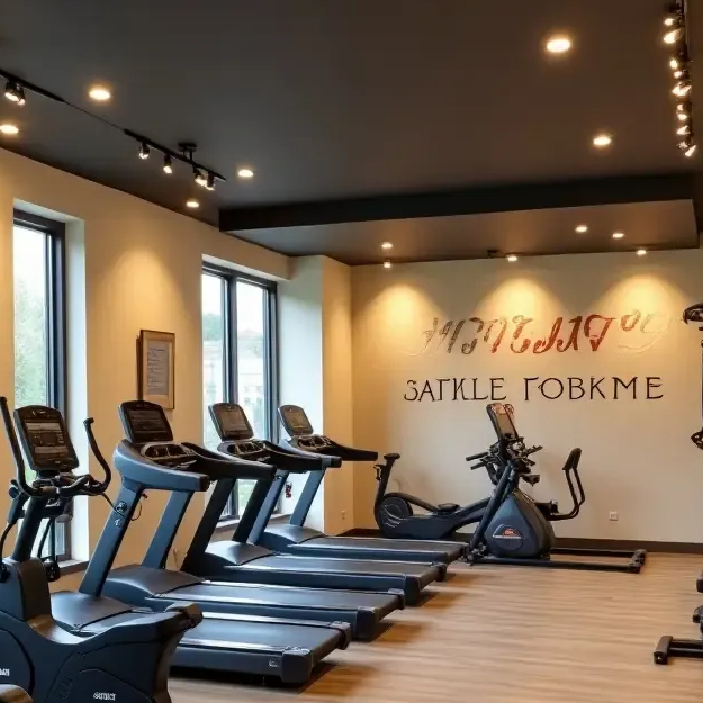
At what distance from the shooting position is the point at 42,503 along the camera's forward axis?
416cm

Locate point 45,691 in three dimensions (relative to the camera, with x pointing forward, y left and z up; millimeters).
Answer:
(4046, 1318, -1461)

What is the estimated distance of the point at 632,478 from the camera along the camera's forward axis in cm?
964

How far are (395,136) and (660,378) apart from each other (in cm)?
466

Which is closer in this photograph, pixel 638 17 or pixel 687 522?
pixel 638 17

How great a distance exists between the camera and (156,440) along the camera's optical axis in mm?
5434

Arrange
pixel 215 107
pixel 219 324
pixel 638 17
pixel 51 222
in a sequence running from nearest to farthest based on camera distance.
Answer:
pixel 638 17 < pixel 215 107 < pixel 51 222 < pixel 219 324

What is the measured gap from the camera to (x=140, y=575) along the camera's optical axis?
18.4 feet

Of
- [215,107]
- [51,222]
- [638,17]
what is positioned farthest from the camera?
[51,222]

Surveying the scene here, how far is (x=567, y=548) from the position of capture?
960 cm

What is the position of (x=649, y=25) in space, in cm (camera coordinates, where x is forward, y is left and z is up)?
(448, -132, 144)

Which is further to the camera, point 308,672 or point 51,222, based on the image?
point 51,222

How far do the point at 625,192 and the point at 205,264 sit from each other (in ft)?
12.0

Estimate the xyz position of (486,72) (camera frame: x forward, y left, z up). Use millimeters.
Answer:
(5049, -680, 1402)

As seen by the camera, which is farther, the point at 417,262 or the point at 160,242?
the point at 417,262

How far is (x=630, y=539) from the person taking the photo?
9609 mm

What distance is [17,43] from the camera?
4533 millimetres

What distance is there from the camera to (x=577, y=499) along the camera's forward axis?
9.66 metres

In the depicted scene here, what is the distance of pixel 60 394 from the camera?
668 cm

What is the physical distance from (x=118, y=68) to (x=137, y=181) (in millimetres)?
2233

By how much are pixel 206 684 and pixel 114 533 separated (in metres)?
0.96

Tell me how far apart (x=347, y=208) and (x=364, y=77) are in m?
3.08

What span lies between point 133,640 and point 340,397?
647 centimetres
